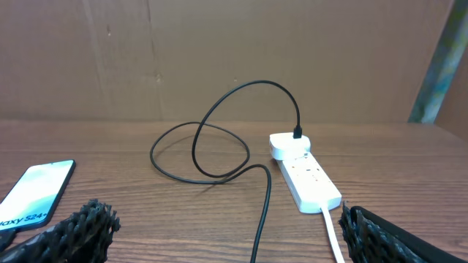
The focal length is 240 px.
The lateral shift required before the jaws line up with the phone is twenty-nine centimetres left.
Projected onto the approach axis, the distance from the fingertips to the phone comes to nineteen centimetres.
